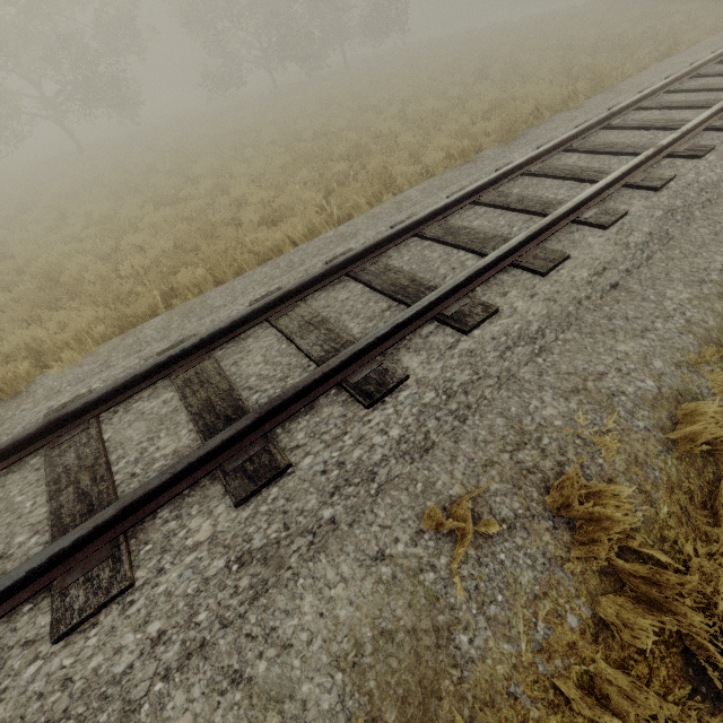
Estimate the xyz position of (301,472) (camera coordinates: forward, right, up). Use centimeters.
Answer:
(271, -45, -83)

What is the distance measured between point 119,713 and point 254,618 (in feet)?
2.65

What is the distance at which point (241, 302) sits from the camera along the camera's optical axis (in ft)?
16.0

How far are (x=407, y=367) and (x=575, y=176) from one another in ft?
14.8

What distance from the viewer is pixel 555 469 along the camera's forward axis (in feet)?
8.25

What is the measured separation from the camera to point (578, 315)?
353cm

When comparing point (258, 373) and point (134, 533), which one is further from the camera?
point (258, 373)

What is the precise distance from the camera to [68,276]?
25.2ft

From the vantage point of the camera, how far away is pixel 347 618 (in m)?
2.11

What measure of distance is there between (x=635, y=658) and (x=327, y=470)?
7.04 ft

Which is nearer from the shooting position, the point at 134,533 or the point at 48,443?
the point at 134,533

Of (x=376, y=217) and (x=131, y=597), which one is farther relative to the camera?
(x=376, y=217)

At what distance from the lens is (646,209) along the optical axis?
4.44 m

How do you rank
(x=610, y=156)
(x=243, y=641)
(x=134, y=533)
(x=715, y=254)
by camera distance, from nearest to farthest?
(x=243, y=641)
(x=134, y=533)
(x=715, y=254)
(x=610, y=156)

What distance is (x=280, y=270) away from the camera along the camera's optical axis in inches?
221

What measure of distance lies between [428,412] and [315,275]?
2.39 metres

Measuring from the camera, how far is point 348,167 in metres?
9.43

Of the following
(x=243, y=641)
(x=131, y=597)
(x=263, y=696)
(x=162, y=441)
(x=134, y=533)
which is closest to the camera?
(x=263, y=696)

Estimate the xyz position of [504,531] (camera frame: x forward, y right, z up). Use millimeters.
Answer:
(2299, 909, -1081)

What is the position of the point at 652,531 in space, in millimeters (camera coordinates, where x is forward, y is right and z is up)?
(2363, 1902, -1111)

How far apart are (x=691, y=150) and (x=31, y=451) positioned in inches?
355

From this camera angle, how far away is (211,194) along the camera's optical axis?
1039cm
